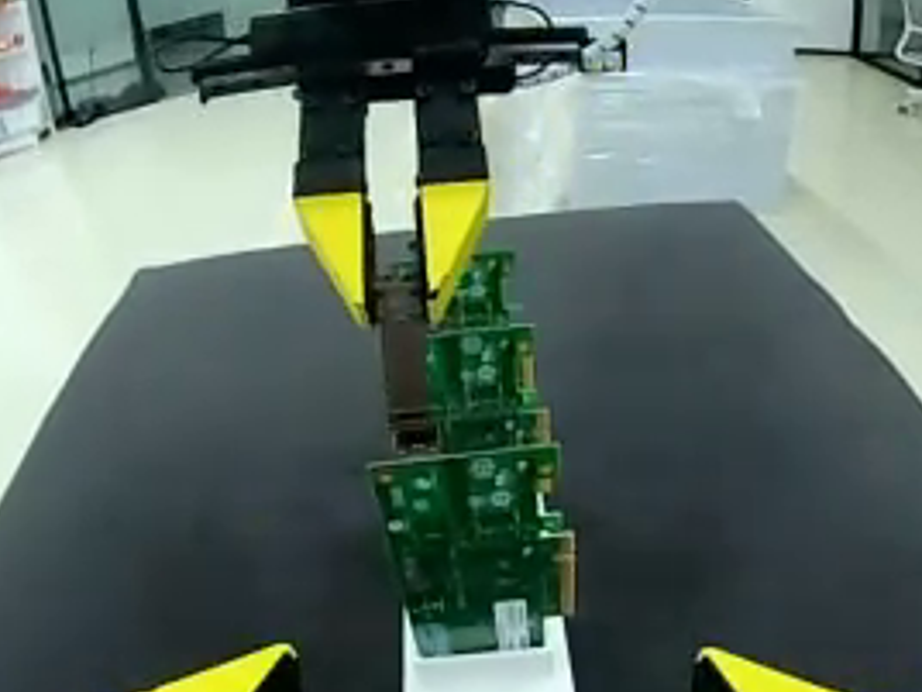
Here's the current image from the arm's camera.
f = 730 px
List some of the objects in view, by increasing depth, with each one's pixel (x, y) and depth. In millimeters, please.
1. green circuit board: [483, 556], 268 mm
2. green circuit board: [469, 370], 311 mm
3. green circuit board: [521, 425], 322 mm

